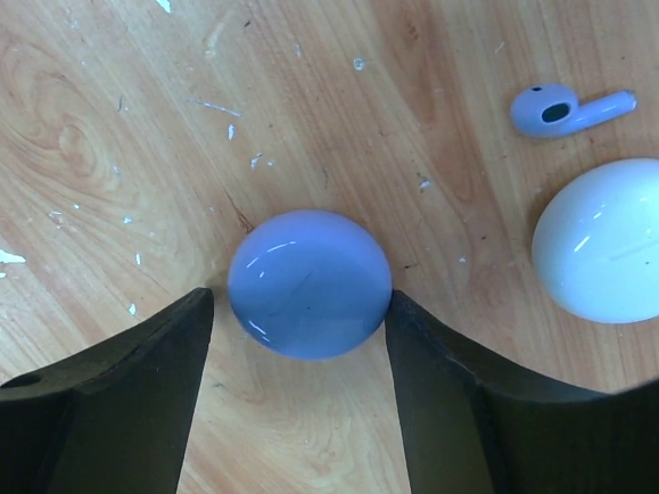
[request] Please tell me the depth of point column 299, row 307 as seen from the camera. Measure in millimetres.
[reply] Around 130 mm
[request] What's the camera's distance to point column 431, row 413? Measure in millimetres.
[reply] Around 95 mm
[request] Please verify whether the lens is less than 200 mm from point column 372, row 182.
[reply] Yes
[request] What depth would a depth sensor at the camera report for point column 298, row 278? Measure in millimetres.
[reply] Around 126 mm
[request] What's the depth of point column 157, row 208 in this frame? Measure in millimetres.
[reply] Around 137 mm
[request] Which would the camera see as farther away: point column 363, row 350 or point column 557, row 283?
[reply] Point column 363, row 350
